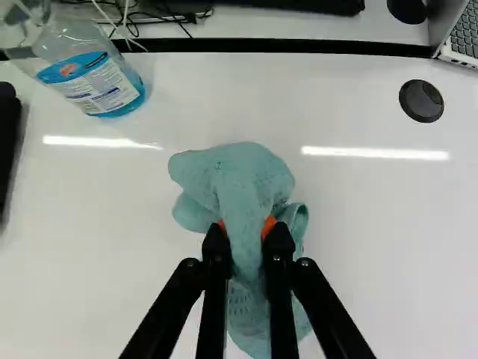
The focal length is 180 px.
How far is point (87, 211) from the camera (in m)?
0.297
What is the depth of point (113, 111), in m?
0.302
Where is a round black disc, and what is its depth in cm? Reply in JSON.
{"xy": [421, 101], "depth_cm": 32.5}
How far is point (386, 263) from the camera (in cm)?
28.4
